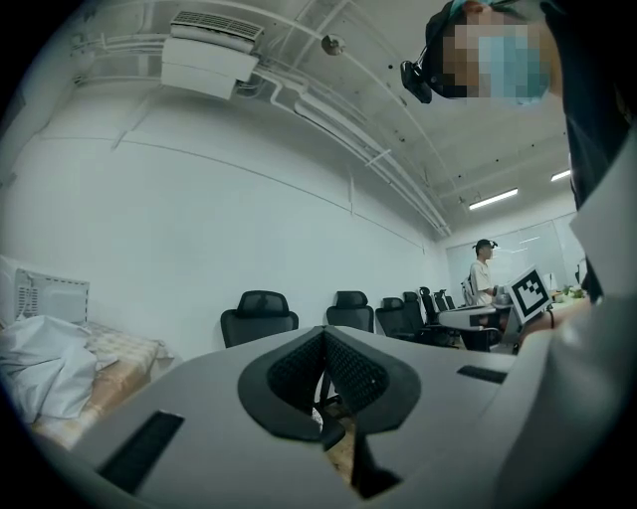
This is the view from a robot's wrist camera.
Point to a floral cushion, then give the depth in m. No floral cushion in view.
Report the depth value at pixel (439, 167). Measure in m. 2.60 metres.
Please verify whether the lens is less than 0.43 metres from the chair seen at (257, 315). No.
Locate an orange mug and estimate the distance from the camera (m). Not visible.
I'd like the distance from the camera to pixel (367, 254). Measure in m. 1.85 metres.
